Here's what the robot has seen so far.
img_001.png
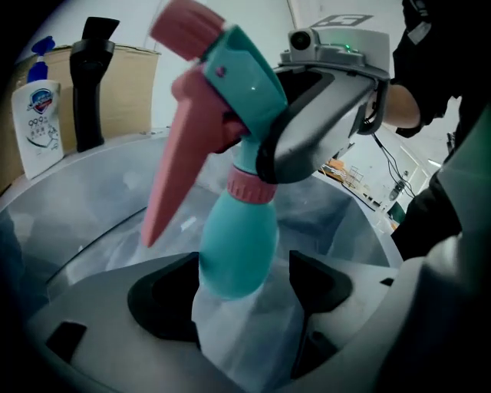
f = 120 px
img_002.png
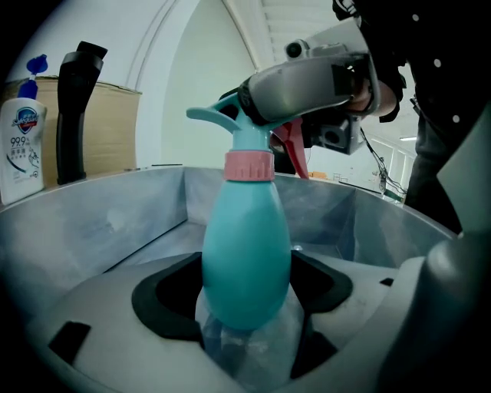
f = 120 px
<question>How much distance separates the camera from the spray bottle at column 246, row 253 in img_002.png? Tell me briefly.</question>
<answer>Somewhere near 0.072 m.</answer>
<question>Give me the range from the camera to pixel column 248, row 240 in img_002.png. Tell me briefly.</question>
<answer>I'd estimate 0.073 m.</answer>
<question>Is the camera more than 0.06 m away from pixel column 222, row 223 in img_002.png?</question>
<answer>yes</answer>
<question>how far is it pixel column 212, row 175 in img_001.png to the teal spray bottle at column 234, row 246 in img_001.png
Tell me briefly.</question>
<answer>About 0.249 m.</answer>
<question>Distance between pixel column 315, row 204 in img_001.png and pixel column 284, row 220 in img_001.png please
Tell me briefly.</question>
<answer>~0.075 m</answer>
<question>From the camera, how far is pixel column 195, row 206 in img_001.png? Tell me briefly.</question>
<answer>That's 0.243 m.</answer>
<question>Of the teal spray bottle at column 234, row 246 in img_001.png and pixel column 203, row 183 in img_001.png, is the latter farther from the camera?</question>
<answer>yes</answer>
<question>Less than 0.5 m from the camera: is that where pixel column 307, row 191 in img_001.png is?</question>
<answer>yes</answer>
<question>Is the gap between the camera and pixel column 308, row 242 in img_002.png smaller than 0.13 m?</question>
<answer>no</answer>
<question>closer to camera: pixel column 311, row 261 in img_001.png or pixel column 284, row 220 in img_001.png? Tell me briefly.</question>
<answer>Pixel column 311, row 261 in img_001.png, I think.</answer>
